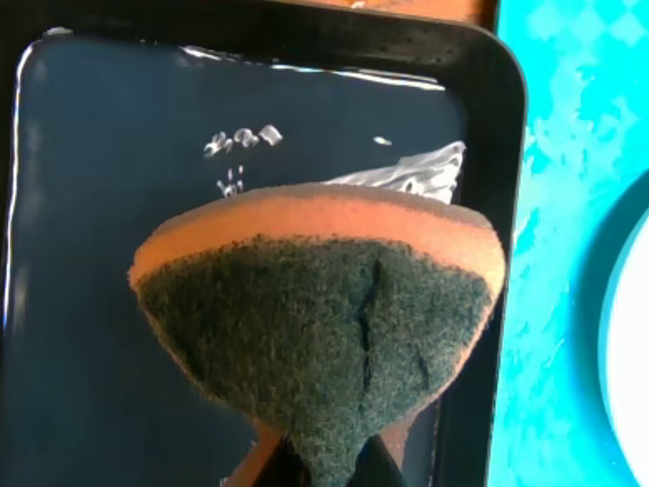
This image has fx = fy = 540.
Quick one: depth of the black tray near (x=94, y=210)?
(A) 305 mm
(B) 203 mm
B

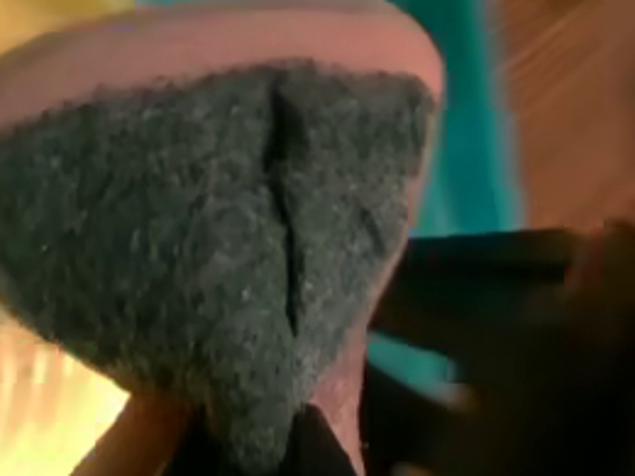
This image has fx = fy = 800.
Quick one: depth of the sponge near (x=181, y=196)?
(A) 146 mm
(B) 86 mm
B

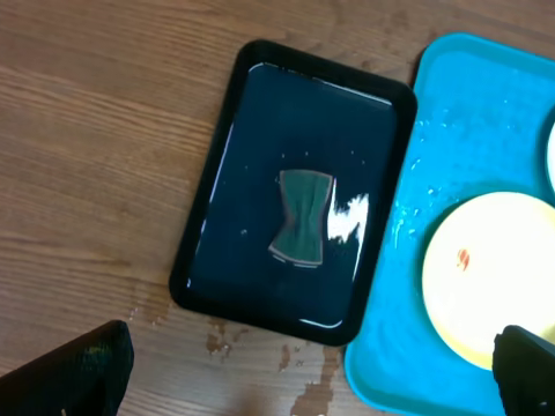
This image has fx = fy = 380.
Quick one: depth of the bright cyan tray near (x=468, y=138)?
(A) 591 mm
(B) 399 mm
B

